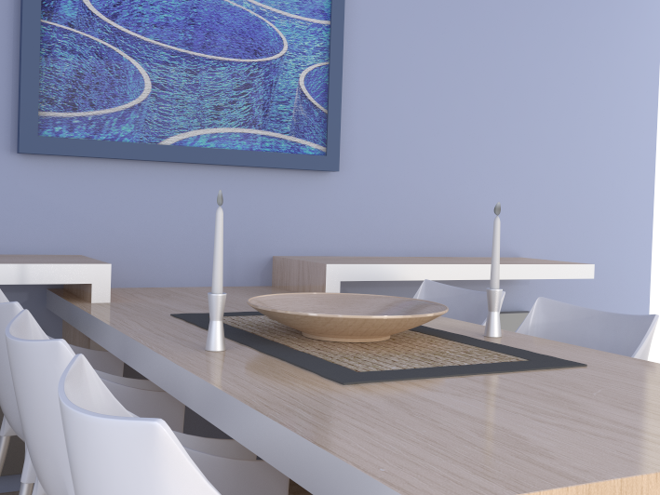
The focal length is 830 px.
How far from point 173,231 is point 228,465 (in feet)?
6.01

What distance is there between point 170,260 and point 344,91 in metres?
1.03

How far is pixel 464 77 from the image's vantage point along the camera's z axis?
12.3 feet

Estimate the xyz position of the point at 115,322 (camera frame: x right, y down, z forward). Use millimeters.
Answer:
(-560, 196, 2149)

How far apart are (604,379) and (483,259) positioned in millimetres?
2060

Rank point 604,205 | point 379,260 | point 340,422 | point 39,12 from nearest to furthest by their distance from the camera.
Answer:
point 340,422 < point 39,12 < point 379,260 < point 604,205

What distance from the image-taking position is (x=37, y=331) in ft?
5.89

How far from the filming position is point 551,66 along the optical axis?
3.99 metres

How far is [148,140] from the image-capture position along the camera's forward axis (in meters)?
3.00

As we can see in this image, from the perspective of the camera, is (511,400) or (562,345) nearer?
(511,400)

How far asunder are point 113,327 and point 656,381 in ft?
4.12

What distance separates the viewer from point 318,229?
11.3 ft

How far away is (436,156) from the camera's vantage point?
145 inches

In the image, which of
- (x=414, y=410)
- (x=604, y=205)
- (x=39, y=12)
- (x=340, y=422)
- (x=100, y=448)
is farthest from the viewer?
(x=604, y=205)

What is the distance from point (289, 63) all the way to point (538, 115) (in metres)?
1.36

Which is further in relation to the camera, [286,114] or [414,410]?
[286,114]

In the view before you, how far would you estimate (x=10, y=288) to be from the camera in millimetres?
2866

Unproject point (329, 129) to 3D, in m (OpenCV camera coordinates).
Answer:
(0.00, -0.48, 3.35)

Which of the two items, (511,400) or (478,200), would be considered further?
(478,200)

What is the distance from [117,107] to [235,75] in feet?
1.57

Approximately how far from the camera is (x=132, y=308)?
8.05ft

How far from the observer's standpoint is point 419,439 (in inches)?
44.8

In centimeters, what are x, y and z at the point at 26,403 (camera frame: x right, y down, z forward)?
(-56, 29, 152)
